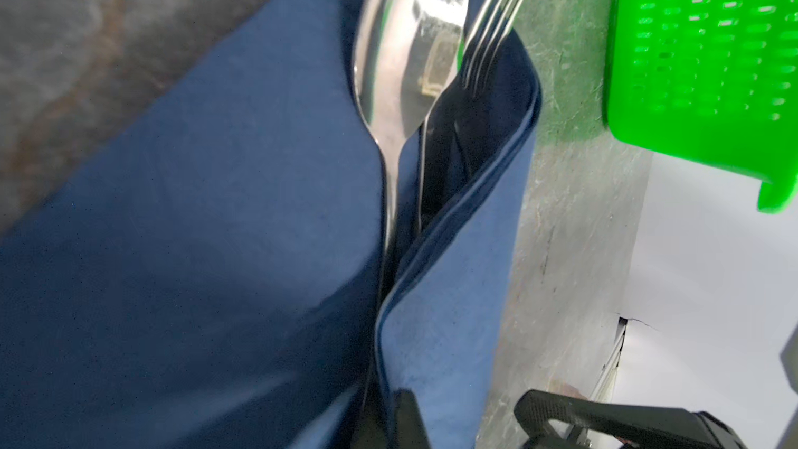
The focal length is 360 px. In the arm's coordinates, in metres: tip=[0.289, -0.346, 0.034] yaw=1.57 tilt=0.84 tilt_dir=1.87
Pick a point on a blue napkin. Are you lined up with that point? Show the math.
Blue napkin: pixel (124, 380)
Spot straight below the gripper: (348, 393)
Offset right in the picture: about -0.049 m
Offset up in the picture: about 0.030 m
Picture right, in the arm's axes = (cos(yaw), sin(yaw)) = (cos(1.57), sin(1.57)) = (0.001, 1.000)
Picture up, in the arm's axes = (-sin(yaw), cos(yaw)) = (-1.000, 0.001)
Move = offset right * picture right + offset up * picture up = -0.049 * (0.001, 1.000) + 0.030 * (-1.000, 0.001) = (-0.030, -0.049) m
Target = tip + move = (0.289, -0.346) + (-0.030, -0.049) = (0.259, -0.395) m
Length of the move = sqrt((-0.030)^2 + (-0.049)^2) = 0.057 m
Lined up (within 0.02 m)? 0.057 >= 0.02, so no
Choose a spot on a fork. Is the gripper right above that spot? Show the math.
Fork: pixel (476, 47)
Spot straight below the gripper: (348, 393)
Offset right in the picture: about 0.050 m
Offset up in the picture: about 0.091 m
Picture right, in the arm's axes = (cos(yaw), sin(yaw)) = (cos(1.57), sin(1.57)) = (0.001, 1.000)
Picture up, in the arm's axes = (-sin(yaw), cos(yaw)) = (-1.000, 0.001)
Move = offset right * picture right + offset up * picture up = 0.050 * (0.001, 1.000) + 0.091 * (-1.000, 0.001) = (-0.091, 0.050) m
Target = tip + move = (0.289, -0.346) + (-0.091, 0.050) = (0.198, -0.296) m
Length of the move = sqrt((-0.091)^2 + 0.050^2) = 0.104 m
Lined up (within 0.02 m)? 0.104 >= 0.02, so no
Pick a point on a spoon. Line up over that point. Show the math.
Spoon: pixel (412, 16)
Spot straight below the gripper: (348, 393)
Offset right in the picture: about 0.011 m
Offset up in the picture: about 0.092 m
Picture right, in the arm's axes = (cos(yaw), sin(yaw)) = (cos(1.57), sin(1.57)) = (0.001, 1.000)
Picture up, in the arm's axes = (-sin(yaw), cos(yaw)) = (-1.000, 0.001)
Move = offset right * picture right + offset up * picture up = 0.011 * (0.001, 1.000) + 0.092 * (-1.000, 0.001) = (-0.092, 0.011) m
Target = tip + move = (0.289, -0.346) + (-0.092, 0.011) = (0.197, -0.335) m
Length of the move = sqrt((-0.092)^2 + 0.011^2) = 0.093 m
Lined up before the move (within 0.02 m)? 0.093 >= 0.02, so no
